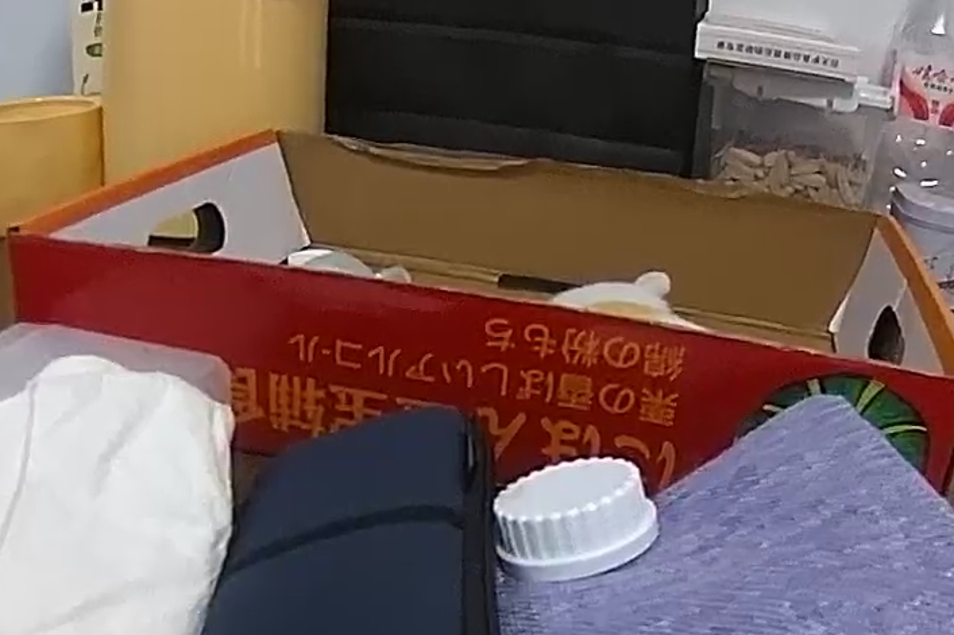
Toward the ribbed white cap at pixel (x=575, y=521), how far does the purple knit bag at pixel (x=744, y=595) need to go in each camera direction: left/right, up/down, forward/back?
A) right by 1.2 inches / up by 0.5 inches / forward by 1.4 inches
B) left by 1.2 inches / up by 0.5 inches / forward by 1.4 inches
B
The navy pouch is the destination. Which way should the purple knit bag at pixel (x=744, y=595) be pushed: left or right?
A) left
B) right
A
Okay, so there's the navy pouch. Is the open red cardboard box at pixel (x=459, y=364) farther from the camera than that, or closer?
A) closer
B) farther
B
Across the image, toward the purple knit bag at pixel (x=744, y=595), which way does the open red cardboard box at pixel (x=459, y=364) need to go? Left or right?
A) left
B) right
B
